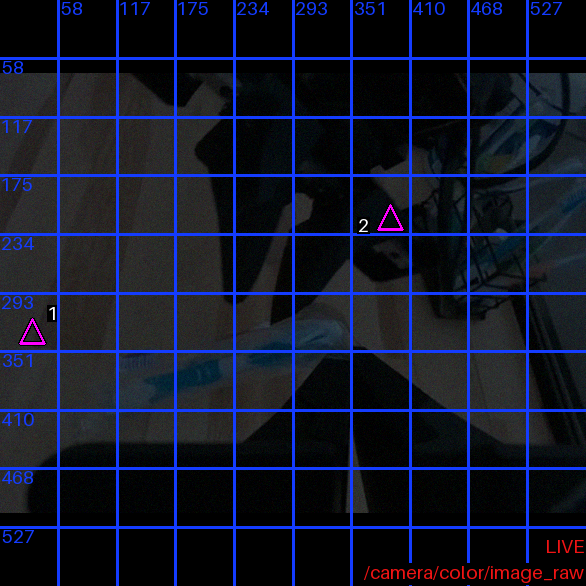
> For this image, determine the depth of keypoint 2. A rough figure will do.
7 in
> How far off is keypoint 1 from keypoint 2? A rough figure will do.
11 in
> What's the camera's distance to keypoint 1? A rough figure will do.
12 in
